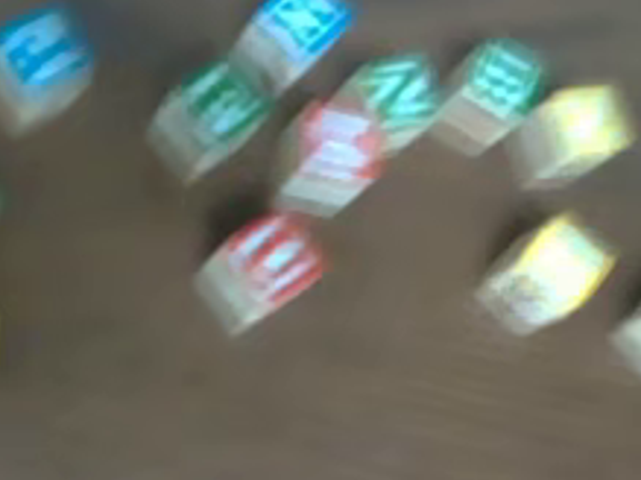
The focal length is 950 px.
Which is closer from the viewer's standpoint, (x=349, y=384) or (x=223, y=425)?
(x=223, y=425)

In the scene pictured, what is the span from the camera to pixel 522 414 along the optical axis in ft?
1.37

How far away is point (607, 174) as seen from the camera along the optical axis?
1.564 feet

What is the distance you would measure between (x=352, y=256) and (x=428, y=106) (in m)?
0.07

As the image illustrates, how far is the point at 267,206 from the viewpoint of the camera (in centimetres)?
40.3

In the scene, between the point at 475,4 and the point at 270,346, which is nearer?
the point at 270,346

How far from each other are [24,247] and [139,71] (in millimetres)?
94

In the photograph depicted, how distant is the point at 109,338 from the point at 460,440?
14.9cm

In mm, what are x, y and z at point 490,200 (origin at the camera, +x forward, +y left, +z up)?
(447, -73, 18)

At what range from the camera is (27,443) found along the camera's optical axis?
0.33 m

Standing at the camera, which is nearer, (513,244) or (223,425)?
(223,425)

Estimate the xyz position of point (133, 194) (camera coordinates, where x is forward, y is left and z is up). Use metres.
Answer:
(0.381, 0.077, 0.018)

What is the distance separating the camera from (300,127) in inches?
15.53

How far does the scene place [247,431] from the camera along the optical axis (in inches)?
14.50

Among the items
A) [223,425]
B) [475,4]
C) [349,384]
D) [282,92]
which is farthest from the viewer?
[475,4]

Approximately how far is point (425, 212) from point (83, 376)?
0.553ft

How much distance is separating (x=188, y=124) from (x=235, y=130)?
0.064ft

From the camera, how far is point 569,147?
43.5cm

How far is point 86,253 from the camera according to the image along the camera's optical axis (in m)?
0.36

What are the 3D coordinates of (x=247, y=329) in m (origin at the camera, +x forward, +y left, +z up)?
(0.382, 0.030, -0.036)

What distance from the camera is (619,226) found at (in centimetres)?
46.9

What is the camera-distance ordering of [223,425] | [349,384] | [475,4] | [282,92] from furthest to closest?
[475,4], [282,92], [349,384], [223,425]

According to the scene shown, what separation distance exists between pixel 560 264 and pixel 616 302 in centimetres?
5.7
